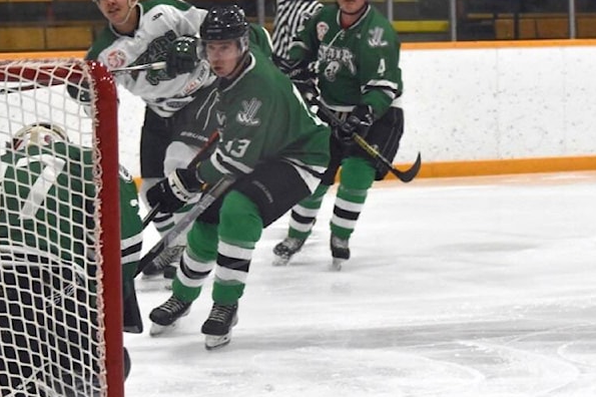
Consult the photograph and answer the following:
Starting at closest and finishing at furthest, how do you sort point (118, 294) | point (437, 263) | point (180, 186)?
point (118, 294)
point (180, 186)
point (437, 263)

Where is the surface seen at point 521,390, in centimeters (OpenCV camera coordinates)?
(47, 40, 584)

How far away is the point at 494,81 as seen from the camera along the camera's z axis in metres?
14.5

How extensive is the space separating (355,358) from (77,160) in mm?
1774

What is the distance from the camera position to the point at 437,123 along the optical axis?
565 inches

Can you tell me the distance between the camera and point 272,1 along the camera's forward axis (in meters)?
14.1

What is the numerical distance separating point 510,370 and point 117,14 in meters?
2.09

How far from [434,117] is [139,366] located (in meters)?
7.99

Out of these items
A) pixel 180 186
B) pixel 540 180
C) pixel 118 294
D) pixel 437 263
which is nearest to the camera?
pixel 118 294

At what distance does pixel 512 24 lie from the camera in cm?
1490

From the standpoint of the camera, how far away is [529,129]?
14.6 meters

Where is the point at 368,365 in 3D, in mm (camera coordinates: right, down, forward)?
(160, 381, 6393)

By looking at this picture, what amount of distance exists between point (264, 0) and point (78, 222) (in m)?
9.25

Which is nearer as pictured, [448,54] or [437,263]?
[437,263]

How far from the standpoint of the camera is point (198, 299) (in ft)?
26.9

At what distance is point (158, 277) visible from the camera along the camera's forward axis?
8870 millimetres

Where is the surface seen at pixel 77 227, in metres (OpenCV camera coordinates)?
(-0.39, 0.05, 4.91)

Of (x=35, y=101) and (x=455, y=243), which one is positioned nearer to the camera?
(x=35, y=101)

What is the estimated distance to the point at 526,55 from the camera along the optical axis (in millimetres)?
14665

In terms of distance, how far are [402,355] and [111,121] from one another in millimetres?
2495

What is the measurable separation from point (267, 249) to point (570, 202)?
2.57 m

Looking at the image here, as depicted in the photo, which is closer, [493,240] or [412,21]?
[493,240]

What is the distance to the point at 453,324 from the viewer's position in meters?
7.30
